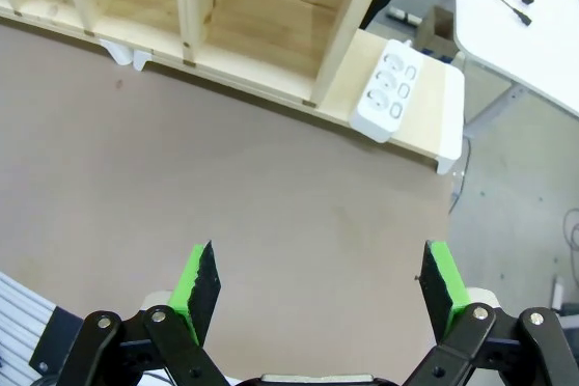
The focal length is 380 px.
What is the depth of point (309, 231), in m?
0.54
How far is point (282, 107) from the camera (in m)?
0.61
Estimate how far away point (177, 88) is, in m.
0.58
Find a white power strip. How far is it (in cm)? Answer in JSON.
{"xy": [377, 116], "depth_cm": 53.1}
